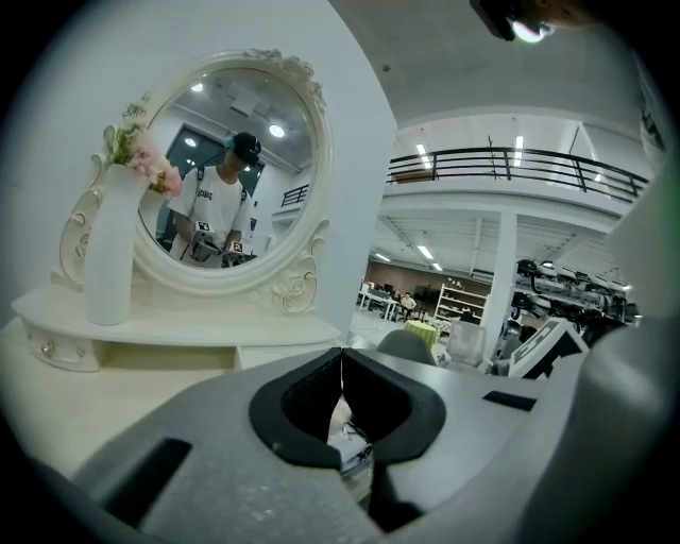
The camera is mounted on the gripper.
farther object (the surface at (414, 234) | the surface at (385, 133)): The surface at (414, 234).
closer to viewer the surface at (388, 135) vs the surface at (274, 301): The surface at (274, 301).
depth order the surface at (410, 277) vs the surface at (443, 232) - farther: The surface at (410, 277).
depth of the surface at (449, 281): 16.6 ft.
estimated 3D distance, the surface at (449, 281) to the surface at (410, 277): 4.7 ft.
